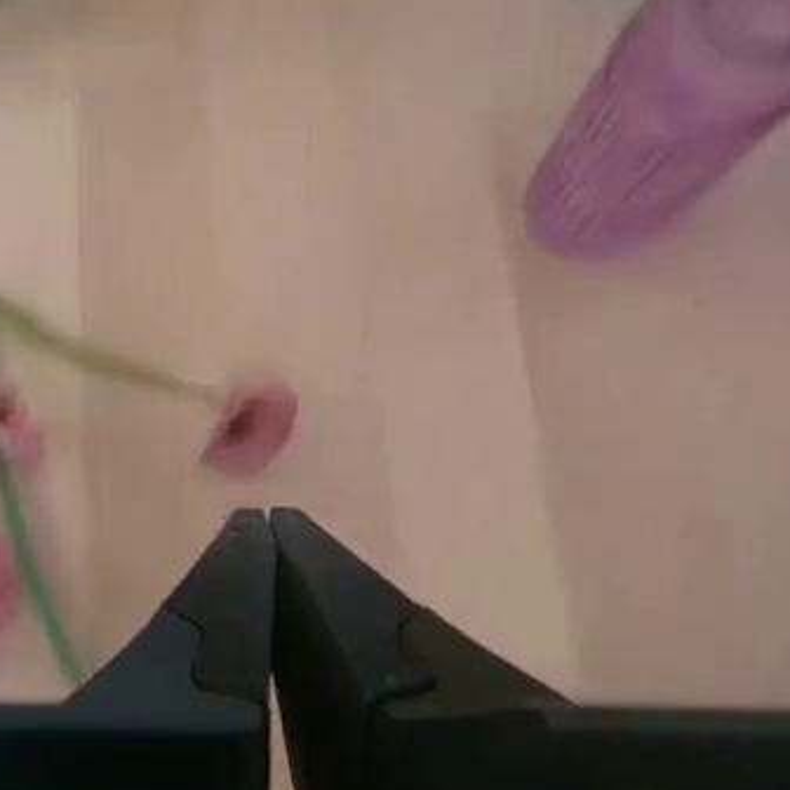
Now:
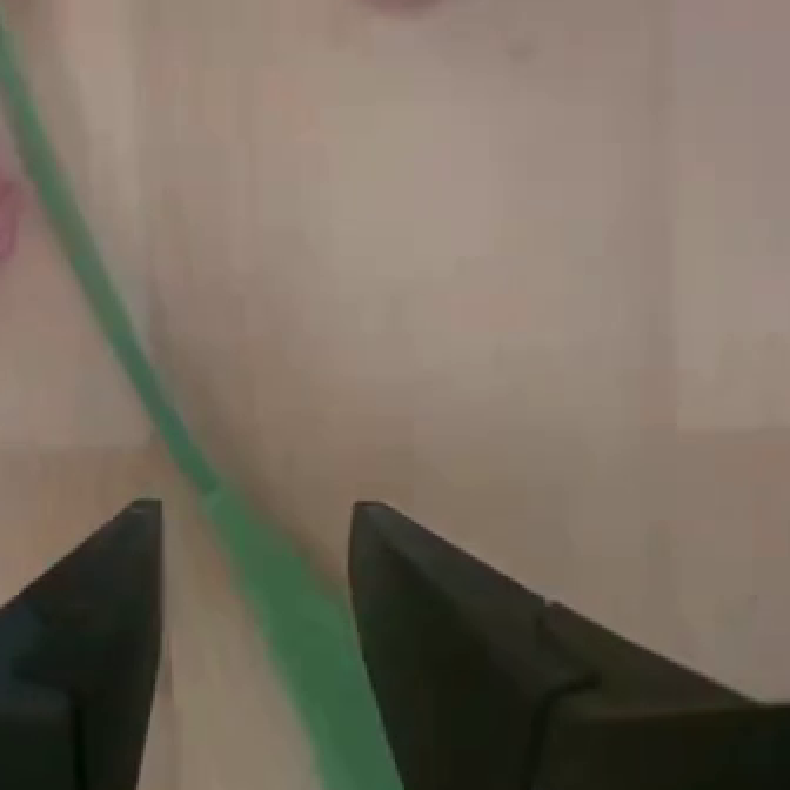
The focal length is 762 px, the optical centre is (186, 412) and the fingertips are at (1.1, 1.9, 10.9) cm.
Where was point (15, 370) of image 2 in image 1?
[9, 689]
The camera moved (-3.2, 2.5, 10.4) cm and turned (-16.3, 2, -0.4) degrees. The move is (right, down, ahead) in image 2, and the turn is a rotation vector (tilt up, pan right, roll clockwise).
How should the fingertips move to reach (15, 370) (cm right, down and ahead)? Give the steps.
In image 1: (9, 689)
Lens distortion: small
With the camera's turn undone = (9, 689) rotated by (16.3, -2, 0.4) degrees = (-9, 461)
Shift in y = 461 - 370 = 91 px
Pixels from centre = 461 - 412 = 49 px
Depth = (focal length * move down - pixels from centre * move ahead) / shift = (762 * 2.5 - 49 * 10.4) / 91 = (1905 - 509.6) / 91 = 1395.4 / 91 = 15.3 cm
Right of the camera = (x - centre x) * depth / focal length = (15 - 186) * 15.3 / 762 = -3.4 cm
Down from the camera = (y - centre y) * depth / focal length = (370 - 412) * 15.3 / 762 = -0.8 cm
From the fingertips = (right, down, depth) - fingertips = (-3.4, -0.8, 15.3) - (1.1, 1.9, 10.9) = (-4.5, -2.7, 4.4) cm
If I closed now, would that point be between the fingertips? no
